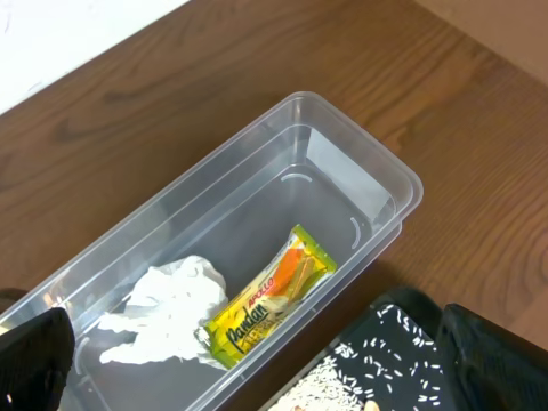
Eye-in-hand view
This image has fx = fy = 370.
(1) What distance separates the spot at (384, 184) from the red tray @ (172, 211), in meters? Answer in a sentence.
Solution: I can't find the red tray in this picture.
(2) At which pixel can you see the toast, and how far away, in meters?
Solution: No toast in view, so I can't say.
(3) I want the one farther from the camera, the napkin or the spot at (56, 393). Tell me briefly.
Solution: Probably the napkin.
